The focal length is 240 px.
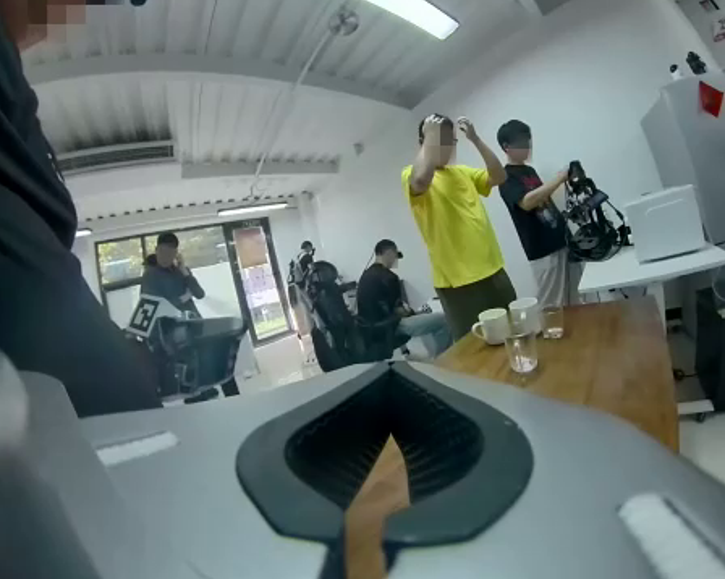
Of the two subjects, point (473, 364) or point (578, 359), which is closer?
point (578, 359)

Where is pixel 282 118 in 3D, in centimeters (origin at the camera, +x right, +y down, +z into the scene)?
(-92.4, -178.5, 219.2)

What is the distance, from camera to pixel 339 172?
3.737m

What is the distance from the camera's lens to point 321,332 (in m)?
1.679

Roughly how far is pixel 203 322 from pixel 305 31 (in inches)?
84.43

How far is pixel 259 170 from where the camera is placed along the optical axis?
2.886m

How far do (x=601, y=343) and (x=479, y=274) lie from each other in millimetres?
667

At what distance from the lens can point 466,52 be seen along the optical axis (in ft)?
4.916

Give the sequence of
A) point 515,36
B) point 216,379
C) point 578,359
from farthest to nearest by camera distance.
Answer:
1. point 515,36
2. point 578,359
3. point 216,379

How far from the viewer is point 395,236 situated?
3.066 m

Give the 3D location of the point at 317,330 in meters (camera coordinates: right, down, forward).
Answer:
(-0.303, 0.284, 1.694)

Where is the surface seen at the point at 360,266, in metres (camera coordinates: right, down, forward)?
(-0.042, -0.372, 3.909)

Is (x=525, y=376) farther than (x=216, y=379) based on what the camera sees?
Yes

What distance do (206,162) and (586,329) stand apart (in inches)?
153.34

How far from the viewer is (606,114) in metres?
0.904

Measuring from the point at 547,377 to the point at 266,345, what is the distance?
4902 millimetres

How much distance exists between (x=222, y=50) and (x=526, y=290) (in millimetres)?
3217

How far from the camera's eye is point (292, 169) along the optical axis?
335.1 cm

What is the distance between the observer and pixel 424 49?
4.961 ft

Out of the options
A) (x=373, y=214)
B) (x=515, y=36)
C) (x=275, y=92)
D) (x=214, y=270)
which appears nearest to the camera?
(x=515, y=36)

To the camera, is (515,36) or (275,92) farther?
(275,92)

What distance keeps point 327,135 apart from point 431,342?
2796 mm

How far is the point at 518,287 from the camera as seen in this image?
195.7cm
